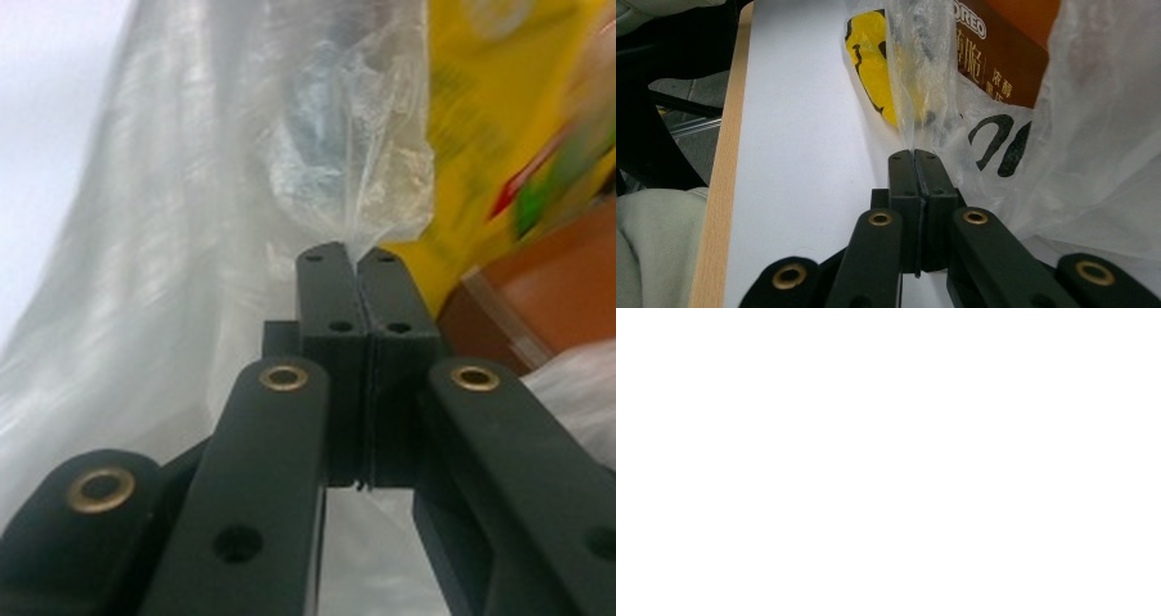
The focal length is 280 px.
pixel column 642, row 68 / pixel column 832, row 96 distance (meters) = 0.20
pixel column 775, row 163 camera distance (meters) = 0.16
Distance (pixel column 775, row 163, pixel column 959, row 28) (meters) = 0.12
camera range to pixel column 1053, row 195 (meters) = 0.09
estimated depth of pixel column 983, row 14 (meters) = 0.13
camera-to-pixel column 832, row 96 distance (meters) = 0.19
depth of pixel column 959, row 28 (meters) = 0.14
